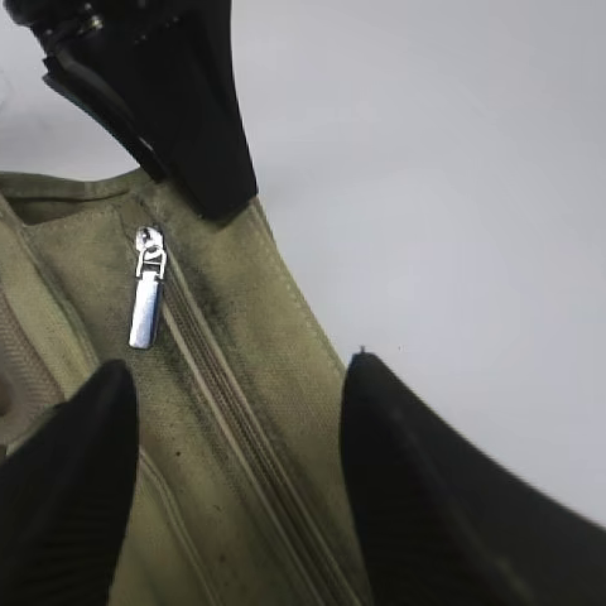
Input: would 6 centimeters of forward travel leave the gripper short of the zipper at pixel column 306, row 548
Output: no
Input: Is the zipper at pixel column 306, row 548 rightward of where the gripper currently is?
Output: yes
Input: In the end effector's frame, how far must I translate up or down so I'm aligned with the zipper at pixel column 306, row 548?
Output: 6.7 centimeters down
